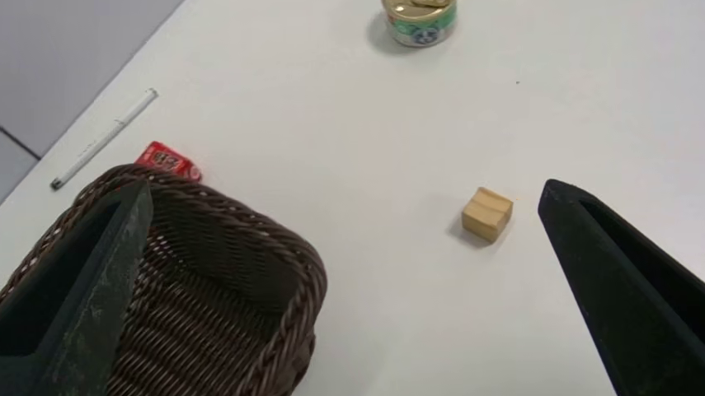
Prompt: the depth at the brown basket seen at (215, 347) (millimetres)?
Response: 390 millimetres.

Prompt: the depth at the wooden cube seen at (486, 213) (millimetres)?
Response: 361 millimetres.

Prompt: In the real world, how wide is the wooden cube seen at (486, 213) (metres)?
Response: 0.028 metres.

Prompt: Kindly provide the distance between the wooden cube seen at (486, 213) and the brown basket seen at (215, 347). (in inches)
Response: 8.5 inches.

